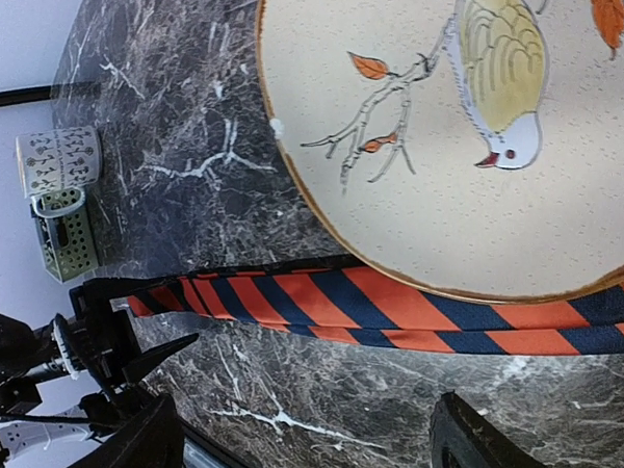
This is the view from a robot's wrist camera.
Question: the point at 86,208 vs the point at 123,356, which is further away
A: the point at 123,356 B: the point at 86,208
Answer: B

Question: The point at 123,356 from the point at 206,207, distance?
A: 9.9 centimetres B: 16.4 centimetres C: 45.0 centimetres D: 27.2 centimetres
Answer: B

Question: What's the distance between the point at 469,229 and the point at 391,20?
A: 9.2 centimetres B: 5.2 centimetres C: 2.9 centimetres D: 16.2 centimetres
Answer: A

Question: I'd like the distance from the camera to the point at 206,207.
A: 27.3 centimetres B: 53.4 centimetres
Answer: A

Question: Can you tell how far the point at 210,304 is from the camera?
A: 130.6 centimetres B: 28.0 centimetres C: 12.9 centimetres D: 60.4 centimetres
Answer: B

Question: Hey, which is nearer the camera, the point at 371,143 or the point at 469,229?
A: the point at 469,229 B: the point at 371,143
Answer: A

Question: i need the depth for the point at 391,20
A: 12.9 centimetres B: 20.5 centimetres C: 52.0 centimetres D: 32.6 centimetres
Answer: A

